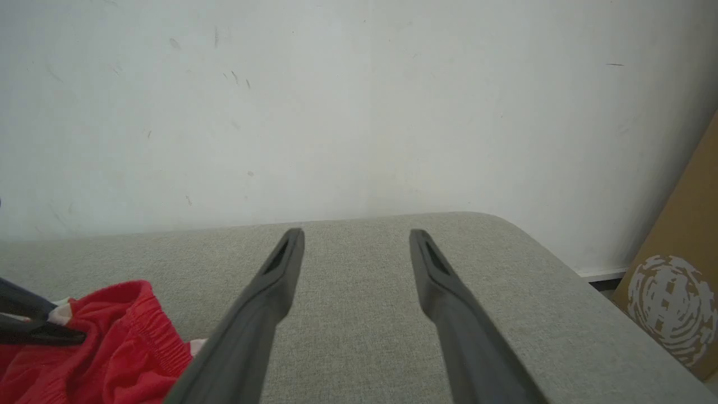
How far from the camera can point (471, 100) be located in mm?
484

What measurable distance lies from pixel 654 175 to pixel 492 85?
486 millimetres

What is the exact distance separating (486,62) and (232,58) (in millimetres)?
410

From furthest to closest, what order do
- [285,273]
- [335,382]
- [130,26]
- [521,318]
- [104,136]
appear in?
[104,136] → [130,26] → [521,318] → [335,382] → [285,273]

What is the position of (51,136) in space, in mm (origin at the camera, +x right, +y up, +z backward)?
(-515, 111, -442)

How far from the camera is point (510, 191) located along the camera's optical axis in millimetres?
583

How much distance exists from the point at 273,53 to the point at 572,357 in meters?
0.509

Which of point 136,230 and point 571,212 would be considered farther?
point 571,212

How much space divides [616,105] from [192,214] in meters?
0.852

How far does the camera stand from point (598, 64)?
1.554ft

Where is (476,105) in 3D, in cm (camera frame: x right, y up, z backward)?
(21.4, 17.1, -48.9)

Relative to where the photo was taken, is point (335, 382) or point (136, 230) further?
point (136, 230)

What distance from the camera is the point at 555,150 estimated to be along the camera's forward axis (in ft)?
1.792

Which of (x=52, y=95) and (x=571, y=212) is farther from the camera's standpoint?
(x=571, y=212)

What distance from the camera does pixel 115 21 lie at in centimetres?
37.9

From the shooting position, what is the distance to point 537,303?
0.883 feet

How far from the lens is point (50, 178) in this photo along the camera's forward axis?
475mm

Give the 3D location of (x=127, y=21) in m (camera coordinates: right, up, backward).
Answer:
(-0.331, 0.260, -0.381)

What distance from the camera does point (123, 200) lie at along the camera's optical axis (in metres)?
0.509

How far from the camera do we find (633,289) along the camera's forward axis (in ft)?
2.114

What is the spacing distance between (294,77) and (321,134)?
10.1cm

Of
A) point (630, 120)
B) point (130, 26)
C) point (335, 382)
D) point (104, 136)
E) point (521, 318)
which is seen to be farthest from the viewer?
point (630, 120)

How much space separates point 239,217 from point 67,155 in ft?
1.002
